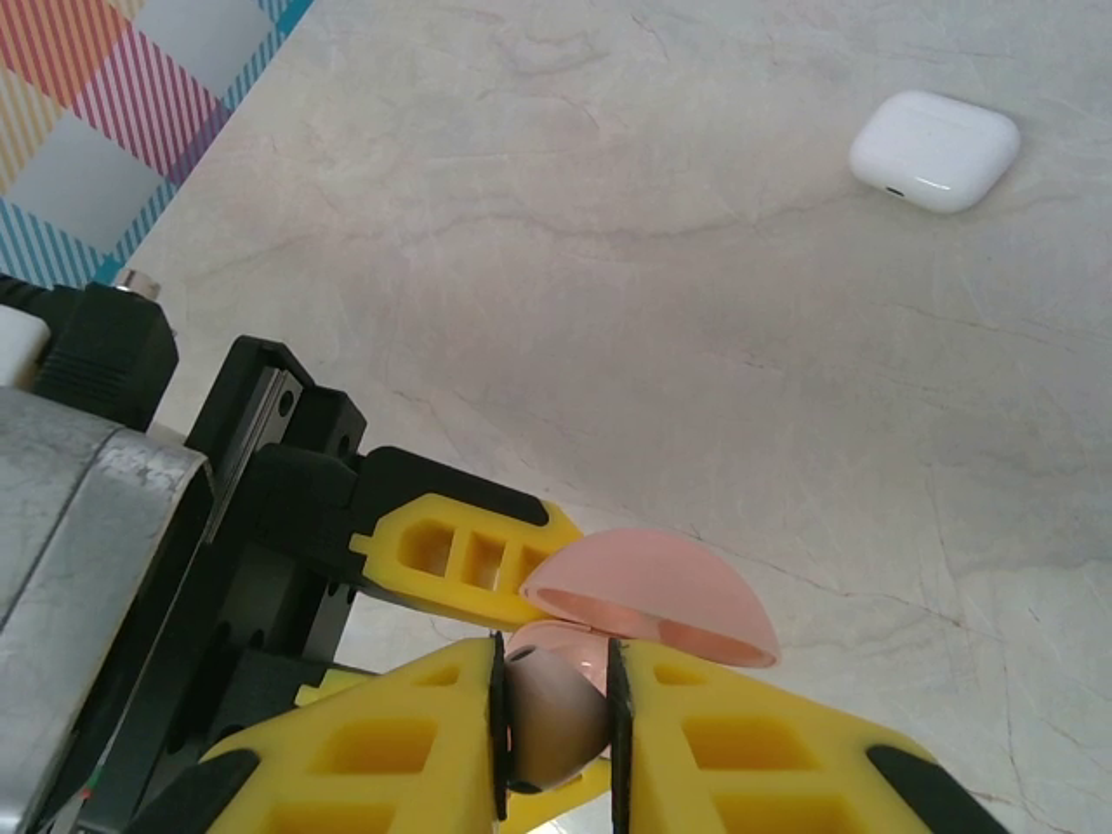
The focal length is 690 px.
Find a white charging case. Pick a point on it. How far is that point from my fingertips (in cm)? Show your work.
Where the fingertips would meet: pixel (558, 676), depth ~ 9.3 cm
White charging case: pixel (928, 148), depth ~ 28.1 cm
Ahead = object depth - fingertip depth = 28.1 - 9.3 = 18.8 cm
Right of the fingertips ~ 15.7 cm
Down from the fingertips ~ -14.8 cm
Distance = sqrt(ahead**2 + right**2 + down**2) = sqrt(18.8**2 + 15.7**2 + (-14.8)**2) = 28.6 cm
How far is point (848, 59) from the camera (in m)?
0.333
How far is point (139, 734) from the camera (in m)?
0.112
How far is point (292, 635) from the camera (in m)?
0.151
